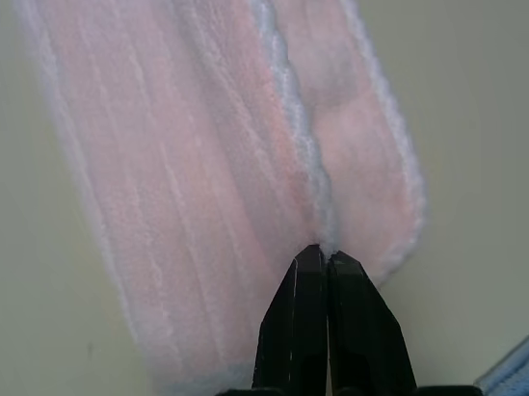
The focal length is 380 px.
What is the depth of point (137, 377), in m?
0.142
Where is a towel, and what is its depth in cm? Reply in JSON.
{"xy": [231, 130], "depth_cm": 14.7}
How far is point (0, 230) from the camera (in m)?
0.134
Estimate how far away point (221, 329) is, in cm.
14.1
